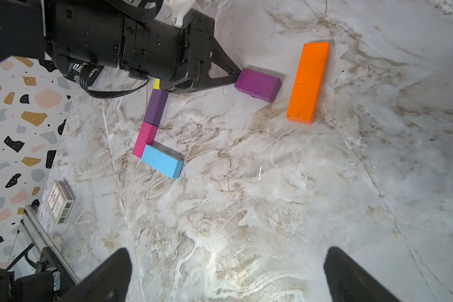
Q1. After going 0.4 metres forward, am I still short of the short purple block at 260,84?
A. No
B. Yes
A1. A. No

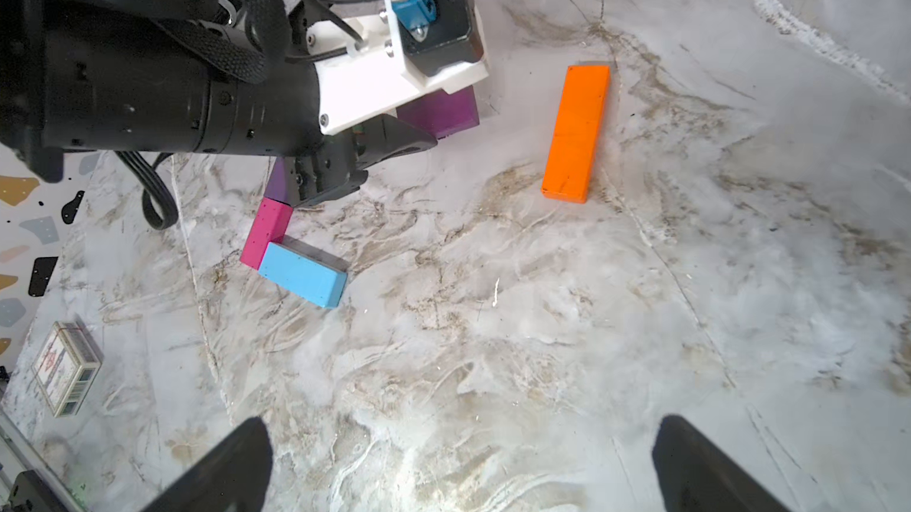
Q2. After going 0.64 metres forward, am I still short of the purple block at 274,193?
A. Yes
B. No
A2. B. No

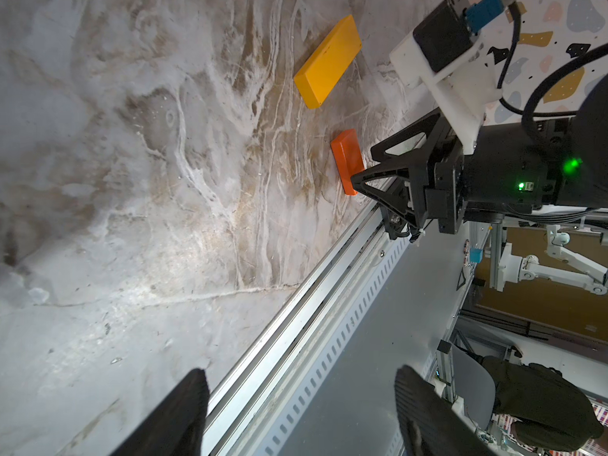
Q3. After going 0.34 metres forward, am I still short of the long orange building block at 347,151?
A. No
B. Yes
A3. A. No

